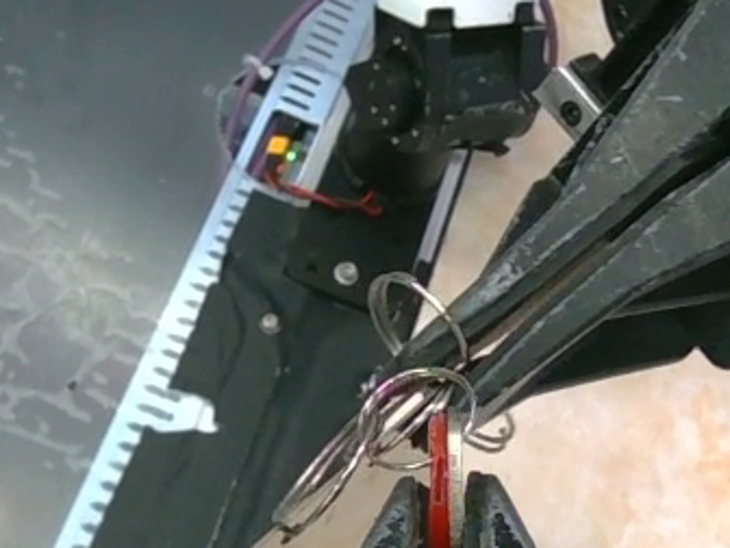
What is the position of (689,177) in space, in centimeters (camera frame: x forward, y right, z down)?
(15.8, 5.6, -1.7)

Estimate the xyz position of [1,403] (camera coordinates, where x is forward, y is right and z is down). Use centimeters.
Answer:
(47.8, -17.6, 6.4)

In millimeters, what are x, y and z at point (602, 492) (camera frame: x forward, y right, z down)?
(532, 140, 128)

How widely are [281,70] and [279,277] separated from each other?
143 mm

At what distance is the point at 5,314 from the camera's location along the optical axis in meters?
0.499

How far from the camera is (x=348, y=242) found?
559 millimetres

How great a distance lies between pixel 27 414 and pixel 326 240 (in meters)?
0.185

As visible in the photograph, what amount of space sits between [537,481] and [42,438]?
0.264m

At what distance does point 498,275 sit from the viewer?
15.6cm

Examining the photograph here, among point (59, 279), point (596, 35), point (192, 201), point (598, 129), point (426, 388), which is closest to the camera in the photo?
point (426, 388)

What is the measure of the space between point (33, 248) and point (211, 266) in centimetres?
9.1

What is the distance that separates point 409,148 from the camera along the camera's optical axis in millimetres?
495

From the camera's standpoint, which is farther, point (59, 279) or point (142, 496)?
point (59, 279)

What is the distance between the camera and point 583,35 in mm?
693

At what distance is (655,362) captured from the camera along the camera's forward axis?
0.196 m

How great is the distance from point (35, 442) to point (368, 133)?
236 mm

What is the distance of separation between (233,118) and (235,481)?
221mm

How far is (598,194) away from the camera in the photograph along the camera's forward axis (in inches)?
6.10

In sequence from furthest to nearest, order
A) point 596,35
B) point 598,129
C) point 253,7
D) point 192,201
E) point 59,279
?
point 596,35, point 253,7, point 192,201, point 59,279, point 598,129

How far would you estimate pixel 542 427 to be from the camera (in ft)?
1.780

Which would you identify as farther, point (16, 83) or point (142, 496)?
point (16, 83)

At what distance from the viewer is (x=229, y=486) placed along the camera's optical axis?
484 mm

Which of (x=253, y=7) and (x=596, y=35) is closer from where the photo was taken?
(x=253, y=7)
